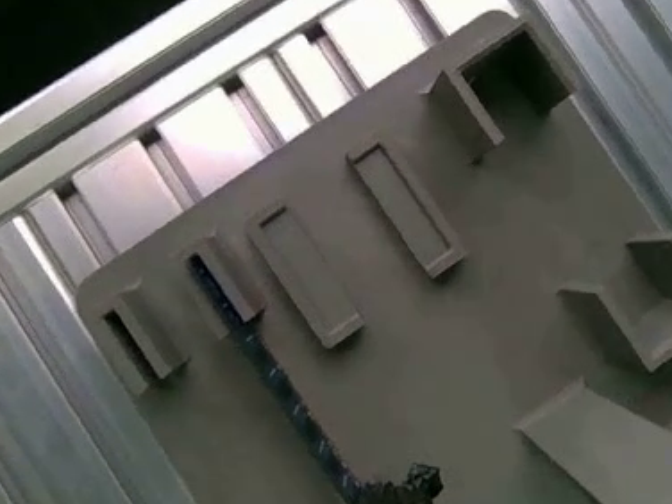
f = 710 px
viewer distance to the dark strip seen at (270, 378) - 0.257 metres
3D distance between point (95, 494) and the dark strip seen at (270, 378) - 0.090 metres
point-to-point distance point (170, 176)–point (199, 251) - 0.047 metres
sensor-to-point (379, 126) distance - 0.277 metres
